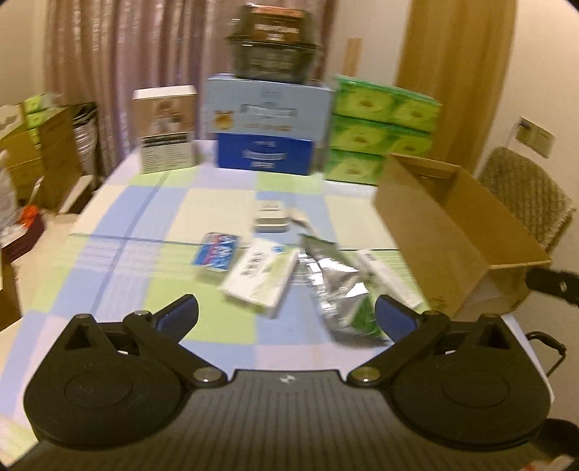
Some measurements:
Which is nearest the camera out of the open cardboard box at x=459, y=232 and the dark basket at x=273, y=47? The open cardboard box
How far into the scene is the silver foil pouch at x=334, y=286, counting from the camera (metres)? 0.338 m
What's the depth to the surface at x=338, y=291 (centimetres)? 33.0 cm
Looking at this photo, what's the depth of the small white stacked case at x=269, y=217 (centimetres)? 44.7 cm
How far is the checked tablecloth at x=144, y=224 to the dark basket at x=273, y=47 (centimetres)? 42.3 cm
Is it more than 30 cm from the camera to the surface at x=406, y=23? Yes
